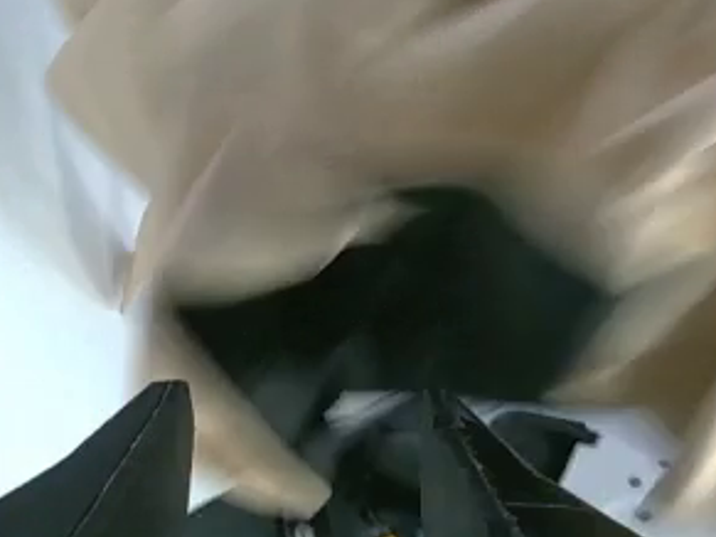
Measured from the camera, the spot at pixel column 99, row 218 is 45 centimetres away.
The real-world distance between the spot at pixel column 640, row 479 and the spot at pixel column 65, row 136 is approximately 34 centimetres.
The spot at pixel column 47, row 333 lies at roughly 43 centimetres from the camera.
